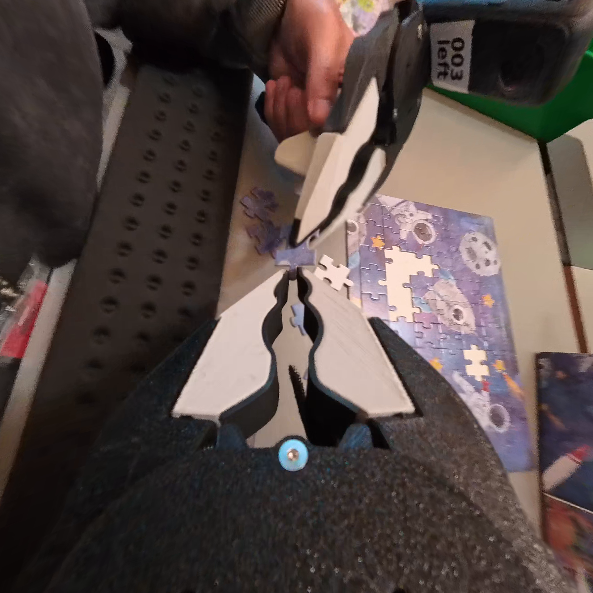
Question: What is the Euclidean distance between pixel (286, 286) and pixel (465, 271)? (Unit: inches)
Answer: Looks like 11.0 inches.

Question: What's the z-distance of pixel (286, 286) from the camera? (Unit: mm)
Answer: The depth is 124 millimetres.

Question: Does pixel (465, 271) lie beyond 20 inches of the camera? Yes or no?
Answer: no

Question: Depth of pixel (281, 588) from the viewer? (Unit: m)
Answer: That's 0.037 metres.

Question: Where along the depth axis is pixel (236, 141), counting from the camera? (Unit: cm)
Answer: Approximately 24.7 centimetres.

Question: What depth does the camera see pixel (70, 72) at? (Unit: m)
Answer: Roughly 0.142 metres from the viewpoint.

